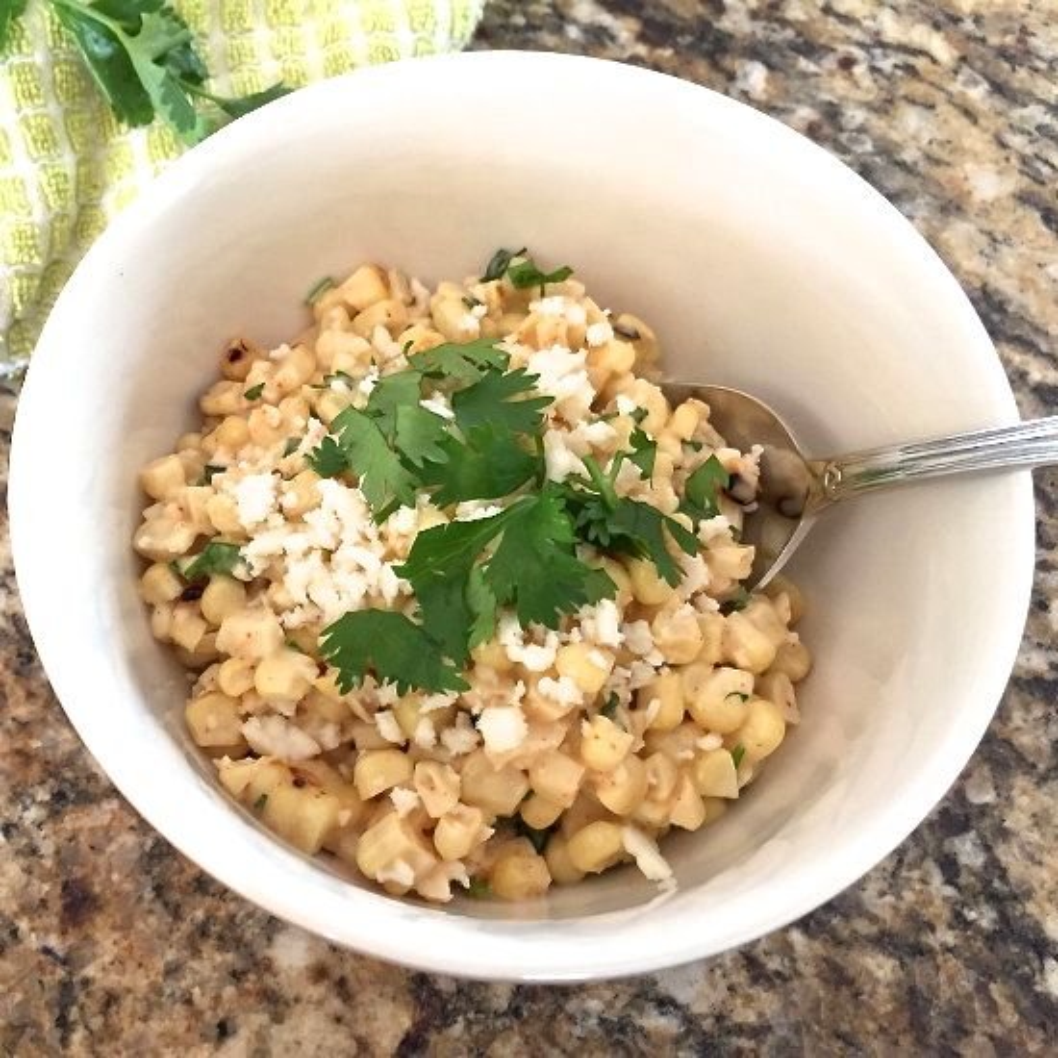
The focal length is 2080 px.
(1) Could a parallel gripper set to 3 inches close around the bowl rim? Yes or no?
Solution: no
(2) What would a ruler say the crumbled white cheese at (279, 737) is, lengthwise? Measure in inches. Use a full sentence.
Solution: From one end to the other, the crumbled white cheese at (279, 737) is roughly 0.5 inches.
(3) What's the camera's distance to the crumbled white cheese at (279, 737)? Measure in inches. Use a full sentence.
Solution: The crumbled white cheese at (279, 737) has a depth from the camera of 13.2 inches.
